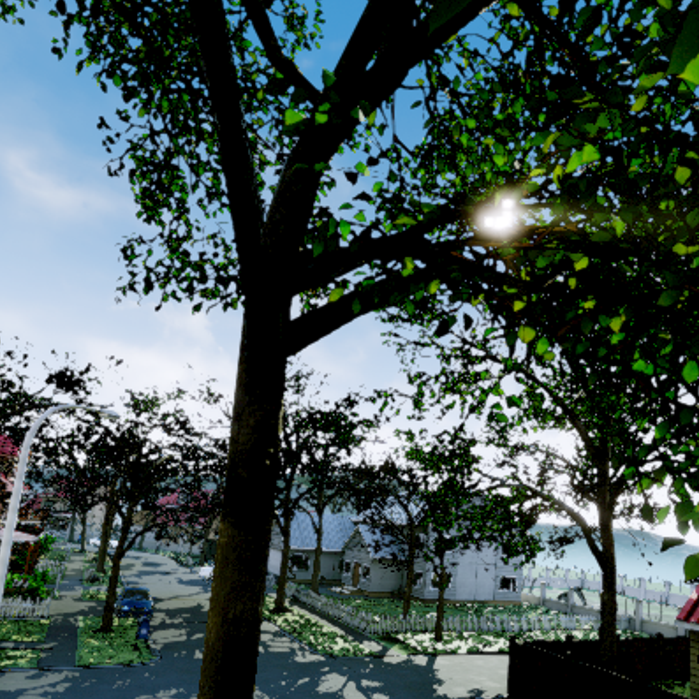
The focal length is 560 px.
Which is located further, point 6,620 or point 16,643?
point 6,620

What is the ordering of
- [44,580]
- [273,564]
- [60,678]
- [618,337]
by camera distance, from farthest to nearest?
[273,564], [44,580], [60,678], [618,337]

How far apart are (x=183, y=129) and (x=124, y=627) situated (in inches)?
925

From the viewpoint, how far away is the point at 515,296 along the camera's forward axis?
4.35 meters

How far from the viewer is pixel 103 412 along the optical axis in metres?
16.7

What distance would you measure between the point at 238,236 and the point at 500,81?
28.5ft

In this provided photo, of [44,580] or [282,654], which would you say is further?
[44,580]

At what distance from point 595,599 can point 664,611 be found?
316 inches

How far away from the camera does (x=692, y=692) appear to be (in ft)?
59.6

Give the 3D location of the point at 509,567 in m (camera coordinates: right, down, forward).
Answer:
(14.10, 19.23, 45.84)

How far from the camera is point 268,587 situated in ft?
154

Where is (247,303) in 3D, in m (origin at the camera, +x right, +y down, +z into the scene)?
(-1.01, -0.41, 6.07)

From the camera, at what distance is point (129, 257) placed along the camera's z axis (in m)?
12.7

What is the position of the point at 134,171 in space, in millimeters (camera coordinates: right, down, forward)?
(-5485, -4448, 16358)

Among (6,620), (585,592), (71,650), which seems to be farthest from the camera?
(585,592)

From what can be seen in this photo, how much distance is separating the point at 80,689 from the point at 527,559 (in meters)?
15.4

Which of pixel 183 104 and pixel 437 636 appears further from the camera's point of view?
pixel 437 636

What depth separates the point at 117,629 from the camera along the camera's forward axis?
88.5 ft

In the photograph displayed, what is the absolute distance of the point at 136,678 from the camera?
19500mm

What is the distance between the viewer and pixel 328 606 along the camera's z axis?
34862mm

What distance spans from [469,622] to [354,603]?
1018 cm

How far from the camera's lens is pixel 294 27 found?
78.3 ft

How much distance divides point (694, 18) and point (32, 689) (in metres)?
23.1
